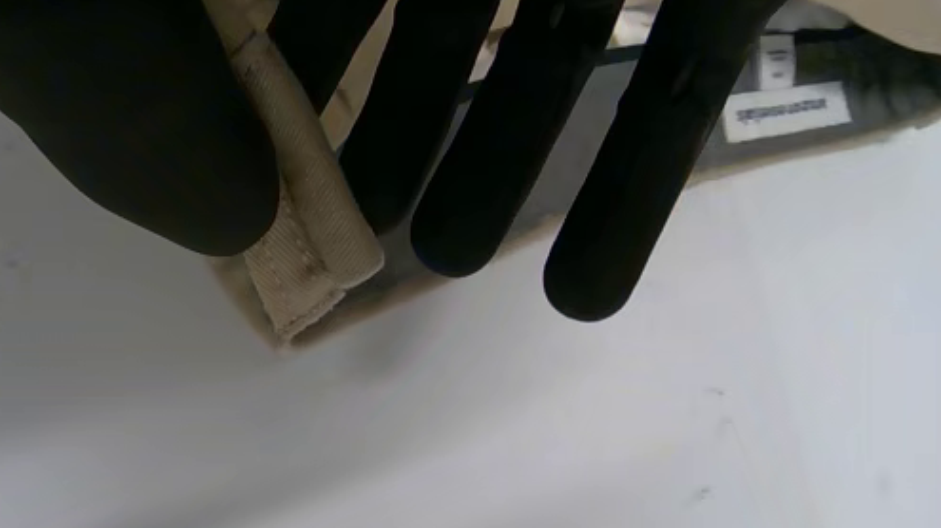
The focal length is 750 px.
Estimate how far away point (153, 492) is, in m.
0.17
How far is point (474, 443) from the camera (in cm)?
21.0
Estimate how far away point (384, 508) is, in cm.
19.7
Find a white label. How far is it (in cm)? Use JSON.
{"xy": [778, 54], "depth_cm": 28.2}
